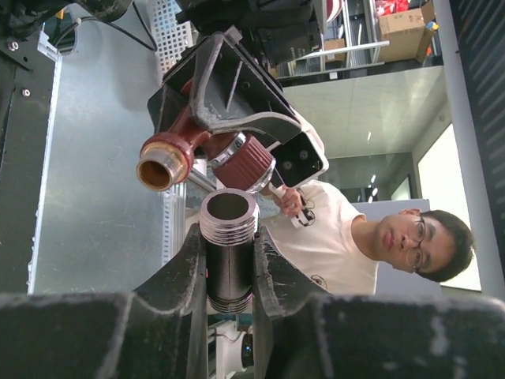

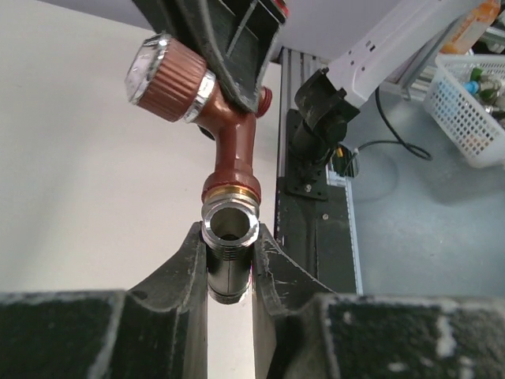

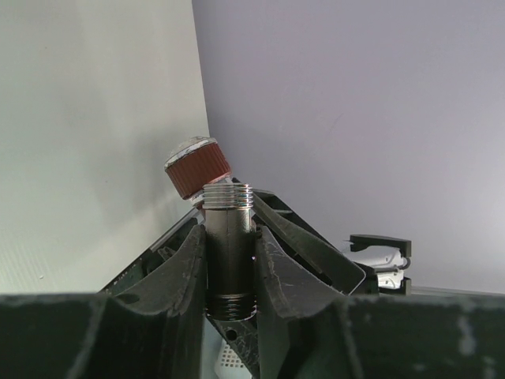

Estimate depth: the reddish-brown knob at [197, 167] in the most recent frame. 0.217 metres
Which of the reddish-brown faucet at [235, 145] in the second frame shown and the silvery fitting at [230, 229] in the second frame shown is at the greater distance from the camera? the reddish-brown faucet
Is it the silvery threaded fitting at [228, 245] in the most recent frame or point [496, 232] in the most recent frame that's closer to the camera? the silvery threaded fitting at [228, 245] in the most recent frame
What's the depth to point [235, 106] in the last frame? 0.836 metres
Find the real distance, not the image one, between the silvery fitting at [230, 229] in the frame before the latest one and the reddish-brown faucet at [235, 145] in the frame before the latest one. 0.053 metres
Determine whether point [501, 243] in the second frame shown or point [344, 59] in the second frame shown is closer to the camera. point [344, 59] in the second frame shown
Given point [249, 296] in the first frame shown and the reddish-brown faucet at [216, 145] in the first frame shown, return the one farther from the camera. the reddish-brown faucet at [216, 145] in the first frame shown
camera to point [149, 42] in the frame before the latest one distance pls 0.165 metres
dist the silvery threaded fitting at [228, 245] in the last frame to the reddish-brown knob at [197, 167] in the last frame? 0.097 metres
